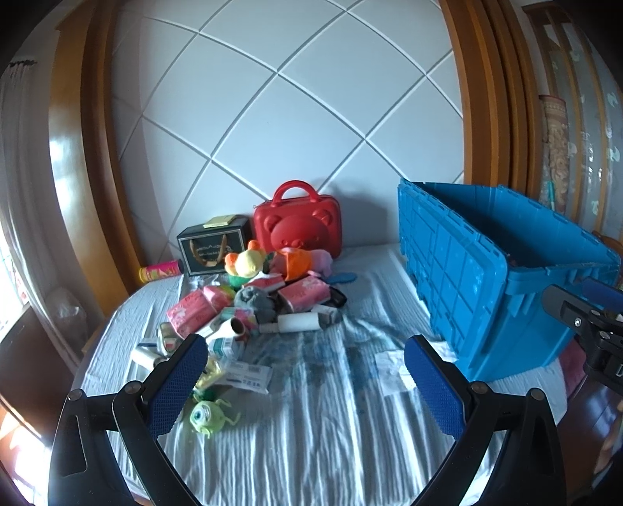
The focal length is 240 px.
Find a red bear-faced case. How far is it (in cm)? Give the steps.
Pixel: (308, 222)
Edges: (253, 213), (340, 221)
Apparent span = sqrt((340 - 253)**2 + (221 - 213)**2) = 87 px
Physical span ~ 29.2 cm
Distance from the camera = focal length * physical span / apparent span = 240 * 29.2 / 87 = 80.6 cm
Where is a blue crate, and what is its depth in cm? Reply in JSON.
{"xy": [461, 234], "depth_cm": 30.5}
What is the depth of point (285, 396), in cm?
41.9
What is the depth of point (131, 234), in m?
0.845
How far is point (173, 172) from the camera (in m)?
0.820
